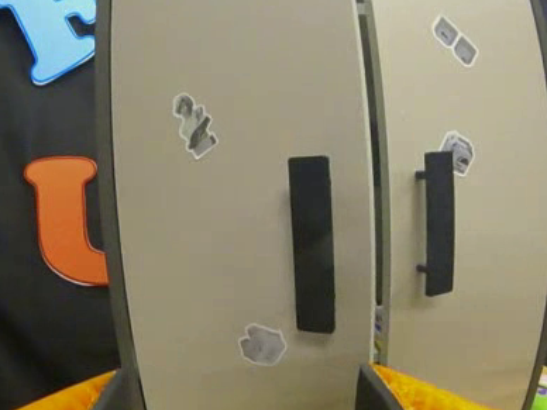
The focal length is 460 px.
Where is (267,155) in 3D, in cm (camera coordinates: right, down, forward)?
(-0.5, -4.3, 34.4)

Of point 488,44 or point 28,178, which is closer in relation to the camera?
point 488,44

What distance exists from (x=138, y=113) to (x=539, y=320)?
0.501 metres

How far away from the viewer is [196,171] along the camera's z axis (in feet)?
1.202

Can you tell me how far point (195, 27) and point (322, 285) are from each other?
26.2 centimetres

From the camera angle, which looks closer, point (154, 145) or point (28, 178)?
point (154, 145)

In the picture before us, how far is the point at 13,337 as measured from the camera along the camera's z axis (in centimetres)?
82.1

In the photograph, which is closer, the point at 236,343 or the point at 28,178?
the point at 236,343

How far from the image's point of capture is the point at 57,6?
81.5cm

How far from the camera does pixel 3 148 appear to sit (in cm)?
80.8

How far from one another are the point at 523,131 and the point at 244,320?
34.2 centimetres

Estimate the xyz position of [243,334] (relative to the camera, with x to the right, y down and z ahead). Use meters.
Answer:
(-0.025, 0.127, 0.373)

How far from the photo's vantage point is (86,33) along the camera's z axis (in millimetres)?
840

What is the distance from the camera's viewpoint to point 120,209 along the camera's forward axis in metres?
0.394

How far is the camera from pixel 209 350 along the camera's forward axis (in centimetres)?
38.8

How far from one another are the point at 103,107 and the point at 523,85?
0.423 m

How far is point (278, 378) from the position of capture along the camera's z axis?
367 mm

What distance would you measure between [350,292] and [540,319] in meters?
0.290

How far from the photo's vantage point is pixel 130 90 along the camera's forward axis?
0.377 m

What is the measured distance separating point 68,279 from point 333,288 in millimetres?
698

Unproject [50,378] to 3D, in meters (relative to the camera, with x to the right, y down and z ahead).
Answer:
(-0.490, 0.447, 0.849)
